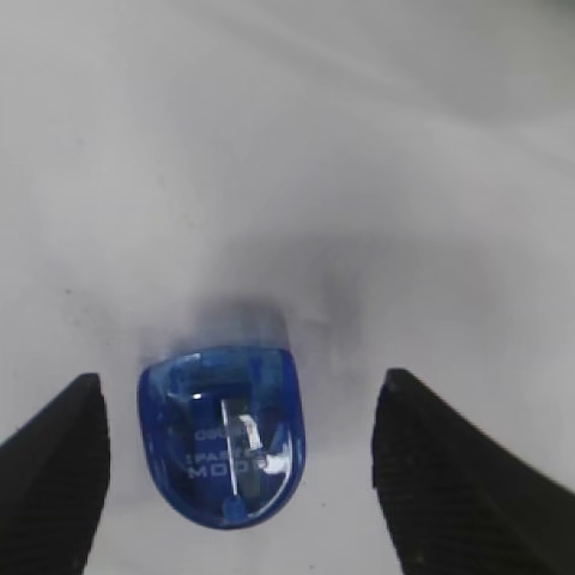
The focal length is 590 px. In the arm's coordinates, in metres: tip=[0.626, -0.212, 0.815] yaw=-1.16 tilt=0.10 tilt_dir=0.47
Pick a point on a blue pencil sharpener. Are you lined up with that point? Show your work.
Blue pencil sharpener: pixel (223, 428)
Where the gripper would land: (237, 367)
Offset right in the image: about -0.003 m
Offset up in the image: about -0.012 m
Image right, in the arm's axes = (cos(yaw), sin(yaw)) = (cos(-1.16), sin(-1.16)) = (0.399, -0.917)
Image up, in the arm's axes = (-sin(yaw), cos(yaw)) = (0.917, 0.399)
Move = offset right * image right + offset up * image up = -0.003 * (0.399, -0.917) + (-0.012) * (0.917, 0.399) = (-0.012, -0.002) m
New position = tip + move = (0.626, -0.212) + (-0.012, -0.002) = (0.614, -0.214) m
Distance to move = sqrt((-0.012)^2 + (-0.002)^2) = 0.012 m
Lined up (within 0.02 m)? 0.012 < 0.02, so yes
